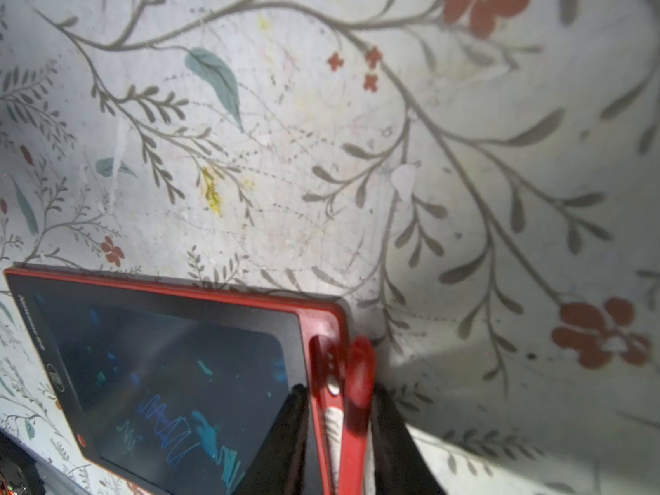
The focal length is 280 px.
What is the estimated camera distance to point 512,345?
0.072 metres

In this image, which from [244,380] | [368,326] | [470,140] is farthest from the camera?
[244,380]

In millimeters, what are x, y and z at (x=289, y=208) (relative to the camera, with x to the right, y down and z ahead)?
(-13, -11, 87)

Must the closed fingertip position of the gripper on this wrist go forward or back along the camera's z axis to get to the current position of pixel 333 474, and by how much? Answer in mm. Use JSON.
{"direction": "forward", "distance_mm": 18}

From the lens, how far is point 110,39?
0.097 meters

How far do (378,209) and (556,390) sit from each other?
6.4cm

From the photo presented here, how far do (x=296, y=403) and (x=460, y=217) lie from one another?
0.230 ft

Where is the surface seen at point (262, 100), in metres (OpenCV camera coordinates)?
(-0.019, -0.040, 0.080)

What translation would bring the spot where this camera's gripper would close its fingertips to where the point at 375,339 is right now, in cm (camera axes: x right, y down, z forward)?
(1.0, -2.2, -0.7)

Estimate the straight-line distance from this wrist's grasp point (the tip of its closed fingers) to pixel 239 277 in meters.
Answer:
0.055

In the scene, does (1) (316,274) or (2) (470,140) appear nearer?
(2) (470,140)

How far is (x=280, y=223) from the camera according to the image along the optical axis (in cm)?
9.0

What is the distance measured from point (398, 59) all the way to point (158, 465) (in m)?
0.227

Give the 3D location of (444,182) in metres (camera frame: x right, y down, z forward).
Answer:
(0.028, -0.015, 0.067)

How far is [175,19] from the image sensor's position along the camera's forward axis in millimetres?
84

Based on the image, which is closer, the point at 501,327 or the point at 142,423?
the point at 501,327

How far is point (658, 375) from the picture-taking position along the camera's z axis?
60mm

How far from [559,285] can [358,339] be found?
2.17 inches

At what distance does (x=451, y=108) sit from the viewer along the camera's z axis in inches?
2.44

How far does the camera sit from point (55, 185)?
135mm

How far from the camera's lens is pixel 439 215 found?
0.229 feet

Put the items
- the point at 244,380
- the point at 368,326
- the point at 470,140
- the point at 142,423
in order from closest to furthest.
the point at 470,140 → the point at 368,326 → the point at 244,380 → the point at 142,423

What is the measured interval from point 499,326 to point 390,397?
3.8 centimetres

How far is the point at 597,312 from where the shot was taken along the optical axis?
6.2cm

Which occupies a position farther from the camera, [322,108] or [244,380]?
[244,380]

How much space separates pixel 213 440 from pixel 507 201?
15.6 centimetres

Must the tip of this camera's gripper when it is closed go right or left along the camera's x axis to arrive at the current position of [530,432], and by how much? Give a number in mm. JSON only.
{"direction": "right", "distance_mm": 52}
